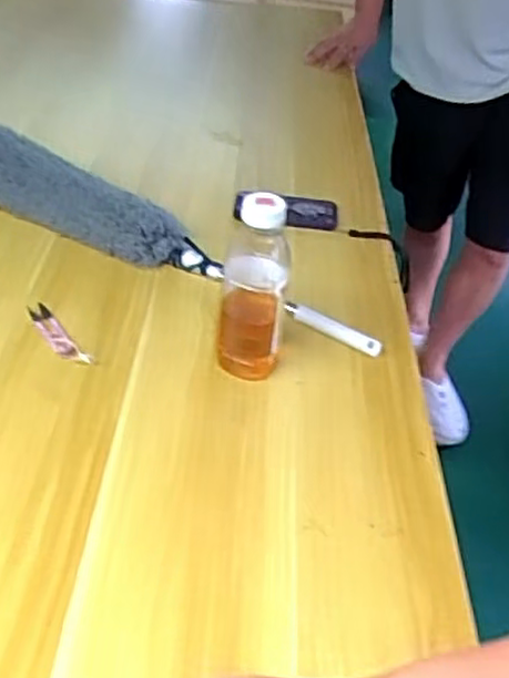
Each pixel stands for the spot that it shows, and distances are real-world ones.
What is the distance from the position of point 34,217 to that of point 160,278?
0.21 meters

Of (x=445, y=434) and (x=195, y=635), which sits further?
(x=445, y=434)

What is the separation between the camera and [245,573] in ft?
2.12

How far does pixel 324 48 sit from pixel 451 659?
57.40 inches

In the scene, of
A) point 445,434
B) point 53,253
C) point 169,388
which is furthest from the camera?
point 445,434

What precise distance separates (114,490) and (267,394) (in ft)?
0.69

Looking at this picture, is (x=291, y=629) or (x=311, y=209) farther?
(x=311, y=209)

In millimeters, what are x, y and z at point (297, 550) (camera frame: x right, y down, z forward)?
(37, 179, 663)

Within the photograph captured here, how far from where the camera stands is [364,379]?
84.5 centimetres

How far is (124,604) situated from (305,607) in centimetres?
14.6

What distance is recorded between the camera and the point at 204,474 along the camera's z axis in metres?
0.69

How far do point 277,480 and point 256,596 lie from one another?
0.362 ft

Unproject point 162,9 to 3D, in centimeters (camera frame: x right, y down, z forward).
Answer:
(-21.2, -75.8, 170.8)

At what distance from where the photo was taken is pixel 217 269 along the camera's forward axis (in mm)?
948

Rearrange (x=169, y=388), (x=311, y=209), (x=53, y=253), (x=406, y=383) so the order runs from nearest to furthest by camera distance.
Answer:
(x=169, y=388), (x=406, y=383), (x=53, y=253), (x=311, y=209)

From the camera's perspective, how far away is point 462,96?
1655 mm

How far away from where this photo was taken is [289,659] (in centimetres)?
61.2

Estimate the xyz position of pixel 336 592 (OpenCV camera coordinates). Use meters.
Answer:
(0.068, 0.209, 0.645)

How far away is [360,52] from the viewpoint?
1.57 meters

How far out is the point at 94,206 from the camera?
37.76 inches

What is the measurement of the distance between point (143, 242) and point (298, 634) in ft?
1.67

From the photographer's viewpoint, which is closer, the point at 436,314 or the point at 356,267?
the point at 356,267

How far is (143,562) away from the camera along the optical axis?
62.8 centimetres
